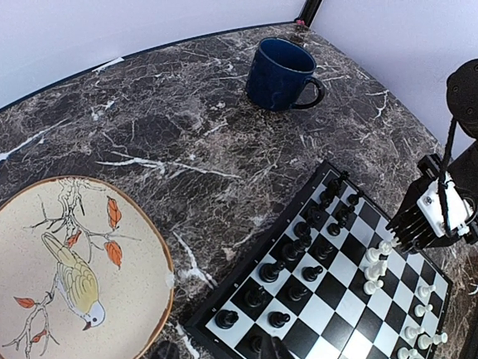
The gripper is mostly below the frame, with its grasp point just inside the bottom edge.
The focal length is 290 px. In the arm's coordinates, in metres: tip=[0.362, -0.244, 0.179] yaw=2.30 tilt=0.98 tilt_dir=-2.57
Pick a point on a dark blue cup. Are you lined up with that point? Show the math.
Dark blue cup: pixel (282, 68)
Going straight down, the gripper lands at: (180, 353)
Offset right in the picture ≈ 0.109 m
Offset up in the picture ≈ 0.323 m
Picture right, in the arm's axes = (cos(yaw), sin(yaw)) = (cos(2.30), sin(2.30)) = (-0.666, 0.746)
Picture up, in the arm's axes = (-sin(yaw), cos(yaw)) = (-0.746, -0.666)
Move = offset right × picture right + offset up × picture up = 0.109 × (-0.666, 0.746) + 0.323 × (-0.746, -0.666) = (-0.314, -0.134) m
New position = tip + move = (0.362, -0.244) + (-0.314, -0.134) = (0.048, -0.378) m
Length of the move = √((-0.314)² + (-0.134)²) = 0.341 m
Lined up (within 0.02 m)? 0.341 ≥ 0.02, so no
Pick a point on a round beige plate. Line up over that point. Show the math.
Round beige plate: pixel (70, 271)
Going straight down, the gripper lands at: (180, 353)
Offset right in the picture ≈ -0.106 m
Offset up in the picture ≈ 0.066 m
Picture right, in the arm's axes = (cos(yaw), sin(yaw)) = (cos(2.30), sin(2.30)) = (-0.666, 0.746)
Picture up, in the arm's axes = (-sin(yaw), cos(yaw)) = (-0.746, -0.666)
Move = offset right × picture right + offset up × picture up = -0.106 × (-0.666, 0.746) + 0.066 × (-0.746, -0.666) = (0.021, -0.123) m
New position = tip + move = (0.362, -0.244) + (0.021, -0.123) = (0.383, -0.367) m
Length of the move = √(0.021² + (-0.123)²) = 0.125 m
Lined up before the move (within 0.02 m)? 0.125 ≥ 0.02, so no
